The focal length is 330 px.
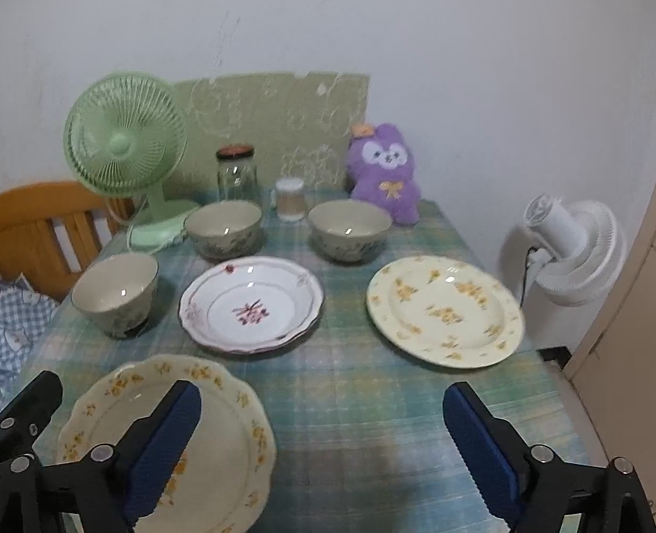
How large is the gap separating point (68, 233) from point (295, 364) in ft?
2.582

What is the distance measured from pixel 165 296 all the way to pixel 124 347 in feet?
0.341

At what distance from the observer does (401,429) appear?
0.279m

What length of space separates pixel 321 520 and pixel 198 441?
132 millimetres

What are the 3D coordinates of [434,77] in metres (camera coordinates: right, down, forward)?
(0.230, -0.412, 0.594)

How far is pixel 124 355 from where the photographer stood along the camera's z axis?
0.333m

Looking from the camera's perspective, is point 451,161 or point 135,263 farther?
point 451,161

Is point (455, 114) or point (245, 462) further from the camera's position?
point (455, 114)

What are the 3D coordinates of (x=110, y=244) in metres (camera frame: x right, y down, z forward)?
(-0.437, -0.054, 0.555)

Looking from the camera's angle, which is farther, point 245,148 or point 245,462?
point 245,148

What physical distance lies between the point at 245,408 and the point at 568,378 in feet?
4.885

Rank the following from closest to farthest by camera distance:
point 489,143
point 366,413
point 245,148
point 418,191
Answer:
point 366,413 < point 245,148 < point 418,191 < point 489,143

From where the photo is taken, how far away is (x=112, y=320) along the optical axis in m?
0.310

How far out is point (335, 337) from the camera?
1.238ft

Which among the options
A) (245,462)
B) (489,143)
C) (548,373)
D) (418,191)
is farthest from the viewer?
(489,143)

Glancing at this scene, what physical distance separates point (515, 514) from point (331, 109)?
2.294 ft

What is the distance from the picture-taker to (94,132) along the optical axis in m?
0.379

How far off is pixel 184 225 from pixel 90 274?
164 millimetres

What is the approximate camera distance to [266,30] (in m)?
0.521

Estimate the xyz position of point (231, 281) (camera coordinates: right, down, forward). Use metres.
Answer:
(-0.133, 0.020, 0.436)

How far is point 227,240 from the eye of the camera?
17.60 inches

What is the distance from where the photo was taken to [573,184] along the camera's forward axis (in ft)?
2.416

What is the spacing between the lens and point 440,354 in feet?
1.039
